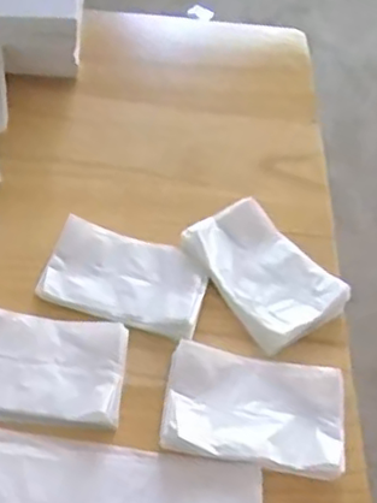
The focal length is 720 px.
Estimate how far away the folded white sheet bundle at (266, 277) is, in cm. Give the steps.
Edges: (222, 209), (314, 329)
Physical size ≈ 12.8 cm
Size in the image = sqrt((314 - 222)^2 + (329 - 209)^2) = 151 px
Depth = focal length * physical size / size in the image = 720 * 12.8 / 151 = 61.0 cm
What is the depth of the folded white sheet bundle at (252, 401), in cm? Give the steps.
Edges: (165, 393), (343, 427)
Physical size ≈ 13.5 cm
Size in the image = sqrt((343 - 165)^2 + (427 - 393)^2) = 181 px
Depth = focal length * physical size / size in the image = 720 * 13.5 / 181 = 53.7 cm
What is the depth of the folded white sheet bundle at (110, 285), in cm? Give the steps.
Edges: (51, 253), (202, 301)
Physical size ≈ 13.2 cm
Size in the image = sqrt((202 - 51)^2 + (301 - 253)^2) = 158 px
Depth = focal length * physical size / size in the image = 720 * 13.2 / 158 = 60.2 cm
